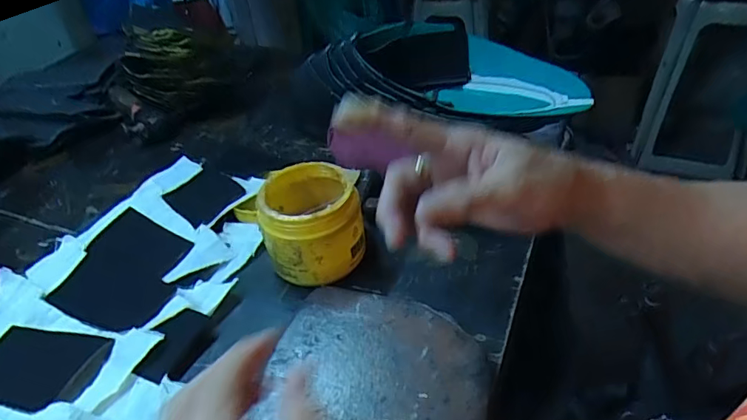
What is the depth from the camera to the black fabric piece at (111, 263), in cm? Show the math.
Opposite edges: (162, 227), (84, 322)
Real span parallel to the image plane ≈ 12.1 cm
Span in the image = √((162 − 84)² + (322 − 227)²) = 123 px
Focal length ≈ 510 px
Depth = focal length × real span / span in the image = 510 × 12.1 / 123 = 50.2 cm
